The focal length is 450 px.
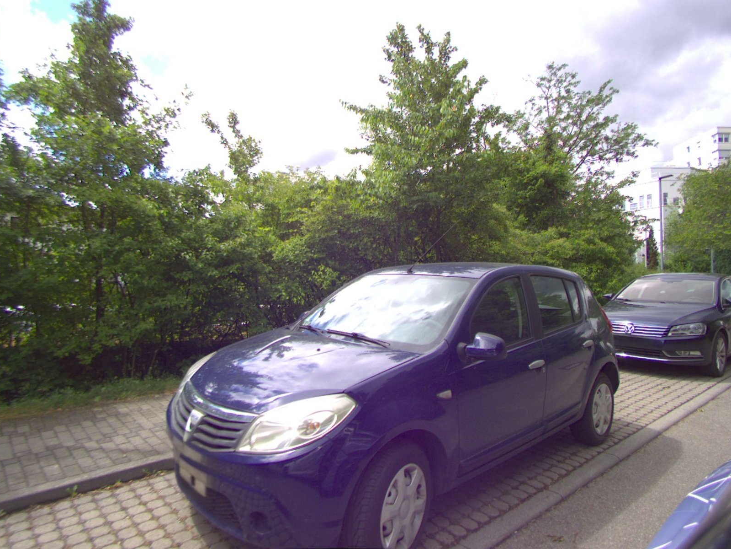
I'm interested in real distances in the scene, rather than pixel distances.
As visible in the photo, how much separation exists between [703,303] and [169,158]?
8.81 m

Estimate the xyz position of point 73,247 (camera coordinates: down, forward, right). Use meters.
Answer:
(-0.35, 5.90, -3.95)

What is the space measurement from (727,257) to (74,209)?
4430cm

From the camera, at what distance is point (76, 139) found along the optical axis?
533cm

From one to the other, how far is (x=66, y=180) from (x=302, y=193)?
156 inches

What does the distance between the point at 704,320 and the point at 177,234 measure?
7798 millimetres

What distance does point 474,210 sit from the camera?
10.3m

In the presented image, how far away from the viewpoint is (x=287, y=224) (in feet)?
33.3

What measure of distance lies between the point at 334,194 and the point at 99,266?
4.06m

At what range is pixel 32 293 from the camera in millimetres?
5754

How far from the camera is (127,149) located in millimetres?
6778

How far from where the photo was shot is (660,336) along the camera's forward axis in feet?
22.1

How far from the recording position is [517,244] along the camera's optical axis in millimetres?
13952

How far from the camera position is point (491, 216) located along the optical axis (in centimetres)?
1115

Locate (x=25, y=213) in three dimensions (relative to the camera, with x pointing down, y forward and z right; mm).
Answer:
(-953, 7108, -5564)

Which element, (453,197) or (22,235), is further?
(453,197)

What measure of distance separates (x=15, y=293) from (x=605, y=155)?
1148 inches

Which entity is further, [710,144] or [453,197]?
[710,144]

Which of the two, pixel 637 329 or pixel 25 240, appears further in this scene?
pixel 637 329

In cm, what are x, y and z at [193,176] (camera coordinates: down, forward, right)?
(-160, 753, -293)

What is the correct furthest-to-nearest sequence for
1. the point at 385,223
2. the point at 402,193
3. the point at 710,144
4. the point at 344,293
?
the point at 710,144 > the point at 385,223 > the point at 402,193 > the point at 344,293

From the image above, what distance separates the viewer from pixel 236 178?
10843 mm

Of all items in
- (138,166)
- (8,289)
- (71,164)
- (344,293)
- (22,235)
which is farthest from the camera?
(138,166)
